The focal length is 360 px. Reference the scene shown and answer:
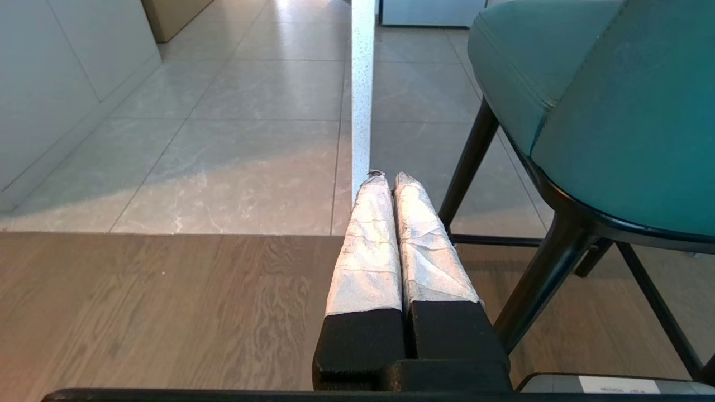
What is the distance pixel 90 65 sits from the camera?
1316mm

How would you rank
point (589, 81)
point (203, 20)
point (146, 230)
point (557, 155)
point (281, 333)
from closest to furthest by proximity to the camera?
1. point (589, 81)
2. point (557, 155)
3. point (281, 333)
4. point (146, 230)
5. point (203, 20)

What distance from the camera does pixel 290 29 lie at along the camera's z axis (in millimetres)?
2156

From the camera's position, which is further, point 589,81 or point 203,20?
point 203,20

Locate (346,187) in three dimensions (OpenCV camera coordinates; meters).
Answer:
(-0.038, -0.059, 1.148)

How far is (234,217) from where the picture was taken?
1041 mm

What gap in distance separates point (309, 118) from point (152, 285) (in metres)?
0.856

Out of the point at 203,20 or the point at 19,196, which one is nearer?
the point at 19,196

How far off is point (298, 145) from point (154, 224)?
0.543 meters

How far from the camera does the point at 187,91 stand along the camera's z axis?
1600mm

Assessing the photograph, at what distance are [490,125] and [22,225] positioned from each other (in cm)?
123.8

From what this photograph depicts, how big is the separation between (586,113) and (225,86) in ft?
5.442

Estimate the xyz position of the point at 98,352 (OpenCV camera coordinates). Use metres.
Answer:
(-0.547, 0.306, 0.758)

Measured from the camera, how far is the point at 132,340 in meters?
0.777

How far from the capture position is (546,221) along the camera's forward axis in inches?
41.43

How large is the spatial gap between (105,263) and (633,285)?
1.332m

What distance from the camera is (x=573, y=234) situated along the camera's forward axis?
355mm

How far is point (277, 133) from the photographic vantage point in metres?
1.377

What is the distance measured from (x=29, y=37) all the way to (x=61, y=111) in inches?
8.85

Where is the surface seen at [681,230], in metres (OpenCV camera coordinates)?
(0.243, 0.018, 0.269)

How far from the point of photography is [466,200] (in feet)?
3.632

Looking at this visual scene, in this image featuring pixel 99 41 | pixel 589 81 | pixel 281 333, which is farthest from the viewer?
pixel 99 41

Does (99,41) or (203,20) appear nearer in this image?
(99,41)
